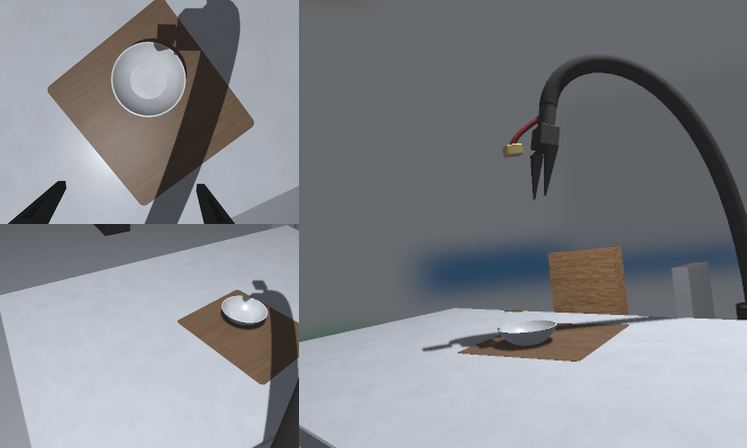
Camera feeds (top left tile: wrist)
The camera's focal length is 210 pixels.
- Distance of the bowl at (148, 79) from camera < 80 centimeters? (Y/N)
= Y
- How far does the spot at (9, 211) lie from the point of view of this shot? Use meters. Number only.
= 0.458
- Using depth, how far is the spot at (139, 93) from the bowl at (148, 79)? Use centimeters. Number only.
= 3.3
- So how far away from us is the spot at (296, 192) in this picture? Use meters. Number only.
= 1.405
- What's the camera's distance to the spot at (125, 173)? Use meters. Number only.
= 0.445
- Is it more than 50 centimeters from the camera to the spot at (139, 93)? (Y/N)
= N
